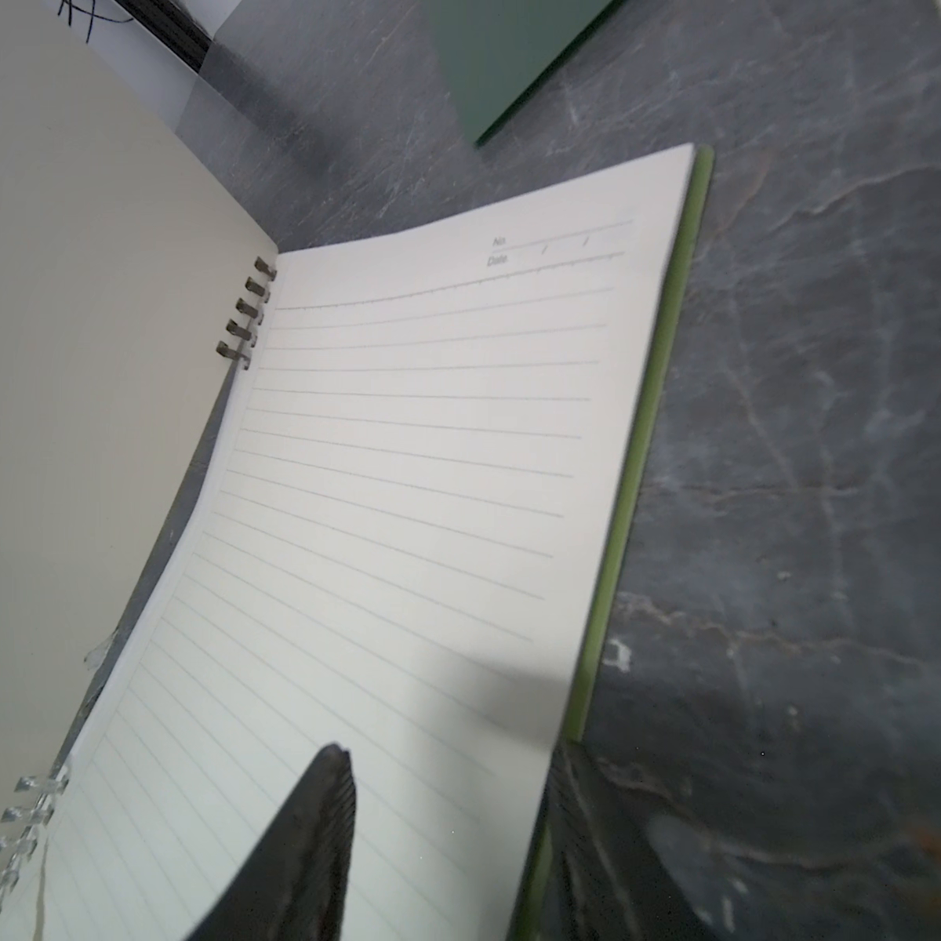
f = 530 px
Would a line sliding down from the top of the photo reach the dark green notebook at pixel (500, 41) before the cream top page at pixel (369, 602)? yes
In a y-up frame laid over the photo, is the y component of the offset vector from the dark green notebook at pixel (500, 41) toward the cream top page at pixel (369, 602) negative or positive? negative
